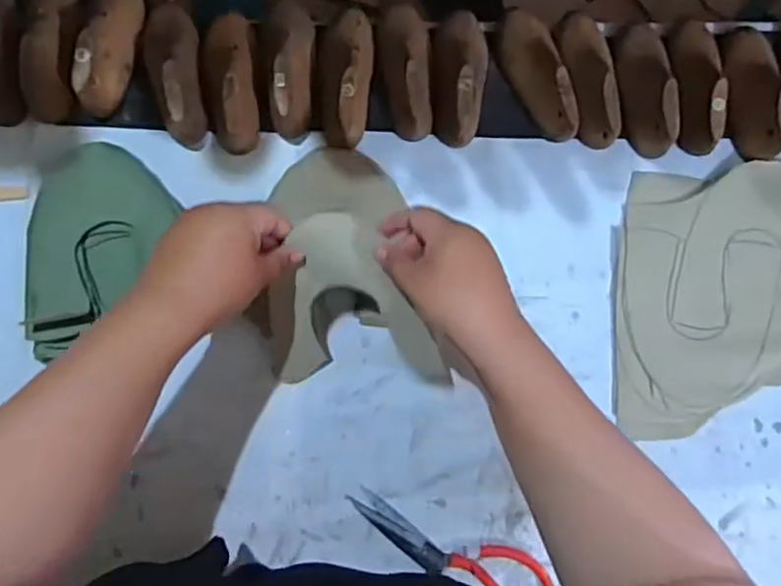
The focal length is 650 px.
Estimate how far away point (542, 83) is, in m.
0.609
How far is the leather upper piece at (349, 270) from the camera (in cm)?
58.4
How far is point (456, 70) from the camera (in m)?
0.606
